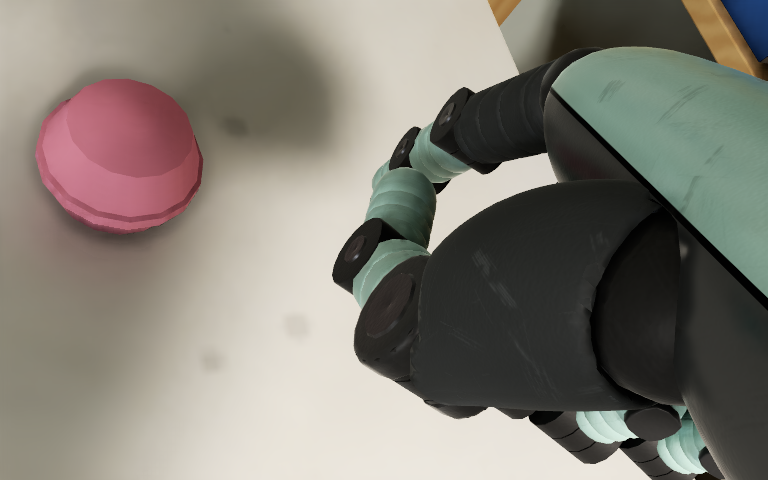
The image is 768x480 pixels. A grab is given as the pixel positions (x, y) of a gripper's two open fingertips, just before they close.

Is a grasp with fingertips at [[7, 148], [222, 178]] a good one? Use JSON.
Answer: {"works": true}

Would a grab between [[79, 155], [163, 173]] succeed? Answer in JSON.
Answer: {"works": false, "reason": "too_narrow"}

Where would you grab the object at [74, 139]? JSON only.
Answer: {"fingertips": [[6, 133], [222, 197]]}

